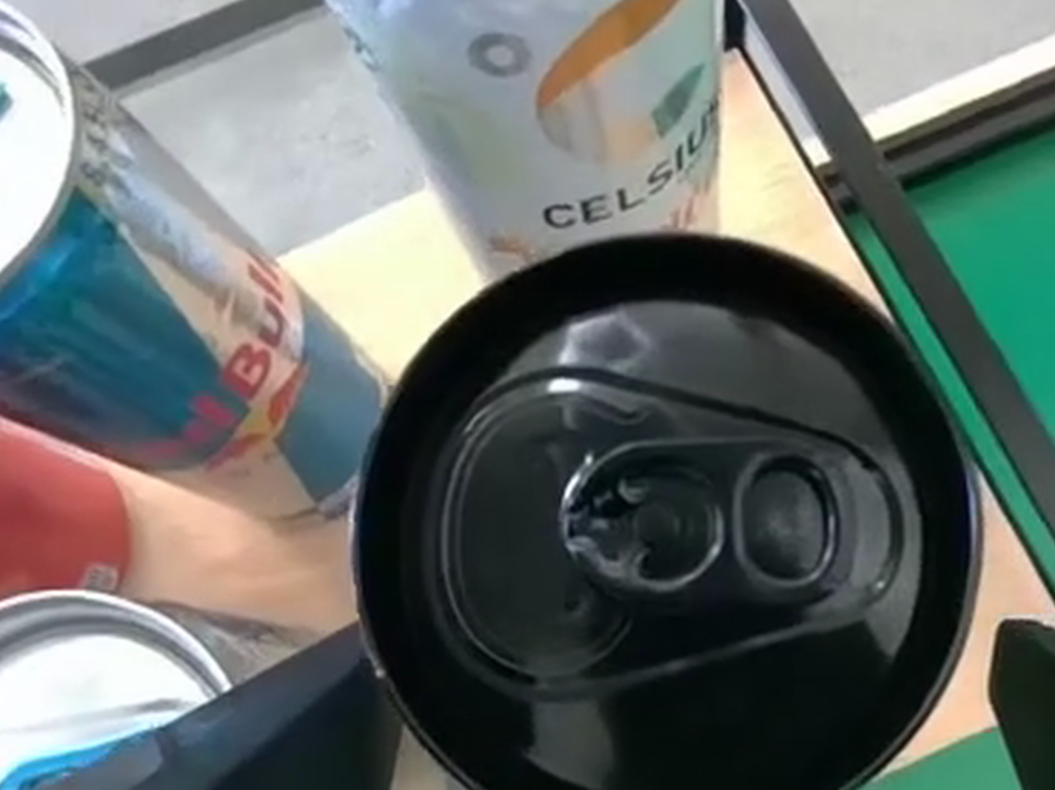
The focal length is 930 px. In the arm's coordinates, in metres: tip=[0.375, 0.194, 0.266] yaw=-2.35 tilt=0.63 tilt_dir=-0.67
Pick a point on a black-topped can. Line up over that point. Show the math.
Black-topped can: at (668, 531)
Going straight down, the gripper lands at: (703, 658)
Gap right in the picture ≈ -0.003 m
Gap up in the picture ≈ 0.009 m
Picture right, in the arm's axes = (cos(yaw), sin(yaw)) = (cos(-2.35), sin(-2.35)) = (-0.703, -0.711)
Picture up, in the arm's axes = (-sin(yaw), cos(yaw)) = (0.711, -0.703)
Move = gap right · picture right + gap up · picture up = -0.003 · (-0.703, -0.711) + 0.009 · (0.711, -0.703) = (0.009, -0.004) m
Goal = tip + move = (0.375, 0.194) + (0.009, -0.004) = (0.384, 0.190) m
Length of the move = √(0.009² + (-0.004)²) = 0.010 m
Already lined up (within 0.02 m)? 0.010 < 0.02, so yes
